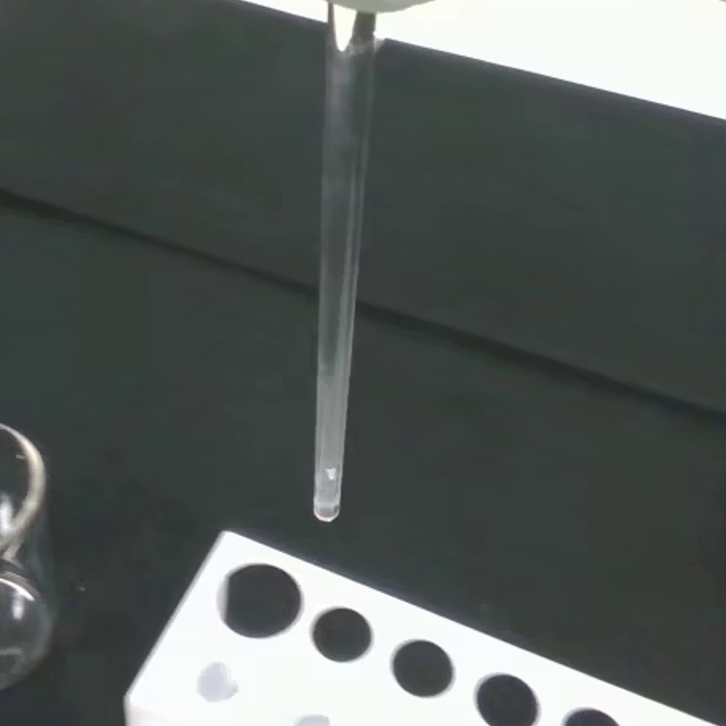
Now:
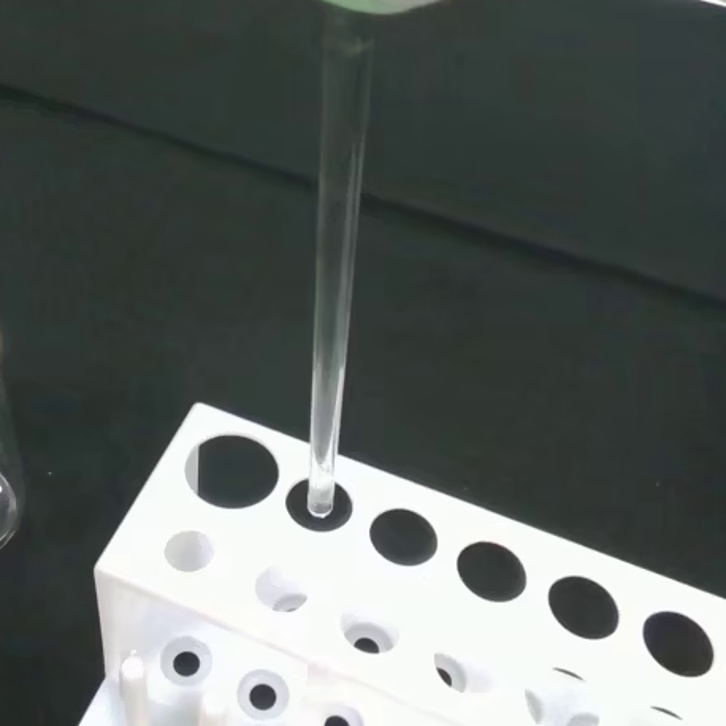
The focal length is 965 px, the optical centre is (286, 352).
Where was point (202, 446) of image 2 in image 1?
[231, 576]
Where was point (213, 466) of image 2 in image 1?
[239, 592]
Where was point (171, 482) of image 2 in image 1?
[201, 613]
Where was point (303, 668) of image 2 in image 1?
out of view
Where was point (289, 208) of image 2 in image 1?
[309, 321]
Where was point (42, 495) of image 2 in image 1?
[73, 610]
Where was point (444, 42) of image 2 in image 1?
[456, 156]
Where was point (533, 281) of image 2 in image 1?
[545, 393]
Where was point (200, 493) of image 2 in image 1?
[228, 621]
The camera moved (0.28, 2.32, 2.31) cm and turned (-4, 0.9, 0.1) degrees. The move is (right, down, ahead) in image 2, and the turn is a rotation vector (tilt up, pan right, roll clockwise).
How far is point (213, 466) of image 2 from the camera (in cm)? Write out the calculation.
In image 1: (239, 592)
Lens distortion: small
Without the rotation = (239, 592) rotated by (4, -0.9, -0.1) degrees = (225, 522)
Shift in y = 522 - 466 = 56 px
Pixels from centre = 522 - 352 = 170 px
Depth = (focal length * move down - pixels from centre * move ahead) / shift = (965 * 2.32 - 170 * 2.31) / 56 = (2238.8 - 392.7) / 56 = 1846.1 / 56 = 33.0 cm
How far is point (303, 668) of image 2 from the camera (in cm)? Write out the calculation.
In image 1: out of view, so can't triangulate
Depth by eye ~ 28.3 cm
